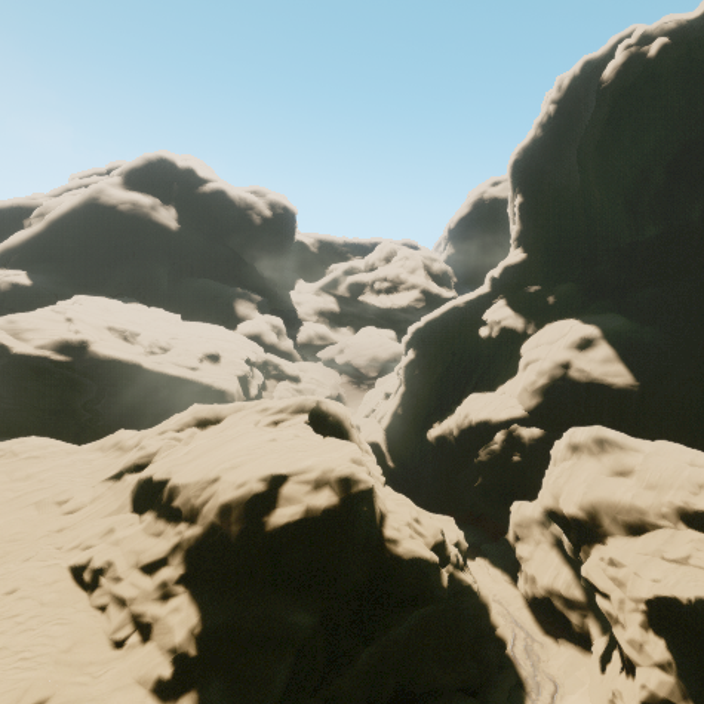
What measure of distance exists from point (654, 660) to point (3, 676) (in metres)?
19.3

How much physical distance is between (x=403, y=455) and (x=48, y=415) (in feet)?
110

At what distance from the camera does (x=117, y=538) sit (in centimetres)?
1552

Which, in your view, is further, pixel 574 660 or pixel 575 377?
pixel 575 377

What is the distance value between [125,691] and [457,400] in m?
35.4

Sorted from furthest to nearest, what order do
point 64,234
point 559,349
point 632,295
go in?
point 64,234
point 632,295
point 559,349

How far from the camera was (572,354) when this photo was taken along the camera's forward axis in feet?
110

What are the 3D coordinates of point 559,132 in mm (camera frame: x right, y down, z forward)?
(19036, -19972, 41813)

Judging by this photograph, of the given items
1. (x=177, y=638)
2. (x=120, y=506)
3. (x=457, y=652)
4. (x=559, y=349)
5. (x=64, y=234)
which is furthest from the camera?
(x=64, y=234)

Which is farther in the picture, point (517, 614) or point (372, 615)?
point (517, 614)

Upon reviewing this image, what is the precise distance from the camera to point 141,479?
57.5ft

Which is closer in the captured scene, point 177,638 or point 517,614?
point 177,638

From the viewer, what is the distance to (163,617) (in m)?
12.6

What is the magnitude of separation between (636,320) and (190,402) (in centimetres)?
4016

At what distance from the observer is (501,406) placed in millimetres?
35399

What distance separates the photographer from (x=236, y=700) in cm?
1129

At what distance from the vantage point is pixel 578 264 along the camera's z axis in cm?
4266

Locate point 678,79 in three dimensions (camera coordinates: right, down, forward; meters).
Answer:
(24.69, -20.57, 33.82)

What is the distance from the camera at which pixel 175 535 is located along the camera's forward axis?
14.3 meters

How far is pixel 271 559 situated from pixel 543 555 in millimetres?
20334

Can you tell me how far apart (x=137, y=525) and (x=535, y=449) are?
2570 cm

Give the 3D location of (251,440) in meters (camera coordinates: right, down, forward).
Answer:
(-3.37, 3.06, 16.60)

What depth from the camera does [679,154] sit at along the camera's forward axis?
35.4 meters
